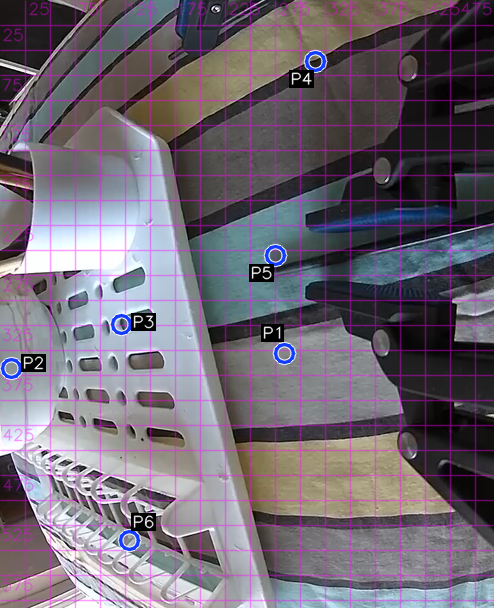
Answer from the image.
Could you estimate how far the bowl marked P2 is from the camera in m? 0.166
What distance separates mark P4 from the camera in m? 0.119
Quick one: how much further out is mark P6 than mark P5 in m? 0.076
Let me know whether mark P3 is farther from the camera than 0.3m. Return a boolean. false
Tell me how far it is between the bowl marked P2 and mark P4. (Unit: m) 0.232
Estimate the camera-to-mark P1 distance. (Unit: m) 0.141
